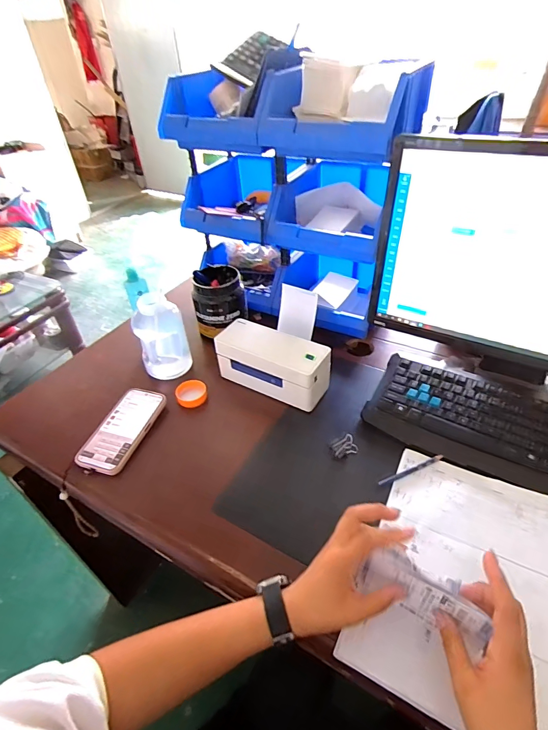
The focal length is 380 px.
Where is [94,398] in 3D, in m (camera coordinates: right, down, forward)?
(-0.387, 0.073, 0.831)

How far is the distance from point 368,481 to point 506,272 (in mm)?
386

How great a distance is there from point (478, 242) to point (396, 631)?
536 millimetres

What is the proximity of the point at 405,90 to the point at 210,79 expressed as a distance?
0.45 m

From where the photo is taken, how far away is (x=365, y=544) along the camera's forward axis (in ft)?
1.22

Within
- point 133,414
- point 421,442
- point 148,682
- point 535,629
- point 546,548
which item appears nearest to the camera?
point 148,682

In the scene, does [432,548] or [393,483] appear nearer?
[432,548]

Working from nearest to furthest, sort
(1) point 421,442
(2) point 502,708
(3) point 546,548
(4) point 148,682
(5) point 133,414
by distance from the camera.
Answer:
(2) point 502,708 → (4) point 148,682 → (3) point 546,548 → (1) point 421,442 → (5) point 133,414

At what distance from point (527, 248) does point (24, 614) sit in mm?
1669

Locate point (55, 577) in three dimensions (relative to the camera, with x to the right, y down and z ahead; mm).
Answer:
(-724, 704, 1276)

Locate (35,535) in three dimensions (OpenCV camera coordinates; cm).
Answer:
(-81.7, 58.5, 132.1)

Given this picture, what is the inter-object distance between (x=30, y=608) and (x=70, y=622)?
0.453 ft

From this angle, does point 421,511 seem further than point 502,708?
Yes

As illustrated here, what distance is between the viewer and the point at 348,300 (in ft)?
3.02

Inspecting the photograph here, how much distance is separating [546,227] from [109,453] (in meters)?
0.74

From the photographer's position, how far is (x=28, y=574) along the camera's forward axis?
1.26 meters

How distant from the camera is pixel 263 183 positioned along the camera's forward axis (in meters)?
1.01

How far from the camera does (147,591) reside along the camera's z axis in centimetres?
121.8

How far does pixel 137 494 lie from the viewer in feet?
2.14

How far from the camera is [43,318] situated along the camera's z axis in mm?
1886

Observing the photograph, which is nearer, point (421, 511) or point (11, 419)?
point (421, 511)

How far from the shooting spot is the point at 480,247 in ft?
1.93

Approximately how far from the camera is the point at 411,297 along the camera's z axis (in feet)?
2.17
